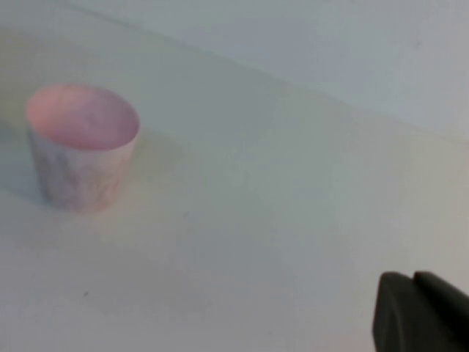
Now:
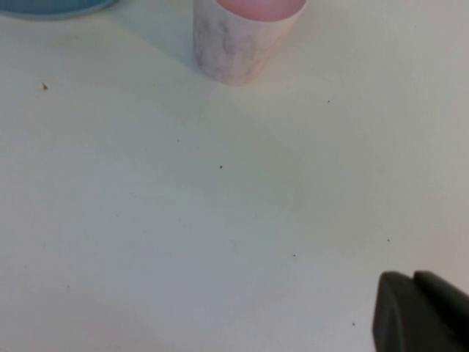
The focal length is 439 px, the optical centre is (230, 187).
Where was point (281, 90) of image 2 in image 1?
[137, 210]
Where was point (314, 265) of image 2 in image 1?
out of view
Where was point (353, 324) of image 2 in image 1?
out of view
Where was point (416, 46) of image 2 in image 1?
[254, 155]
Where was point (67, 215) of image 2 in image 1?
out of view
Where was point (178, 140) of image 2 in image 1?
[30, 278]
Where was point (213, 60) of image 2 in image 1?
[60, 192]
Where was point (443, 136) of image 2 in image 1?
[293, 226]
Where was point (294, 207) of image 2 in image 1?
[167, 323]
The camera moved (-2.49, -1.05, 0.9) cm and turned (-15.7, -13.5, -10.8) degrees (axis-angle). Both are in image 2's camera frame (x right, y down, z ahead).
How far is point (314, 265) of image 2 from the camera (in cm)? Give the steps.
In image 1: out of view, so can't triangulate
Estimated depth ≈ 31.9 cm
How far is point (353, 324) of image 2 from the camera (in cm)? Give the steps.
In image 1: out of view, so can't triangulate
Estimated depth ≈ 30.9 cm
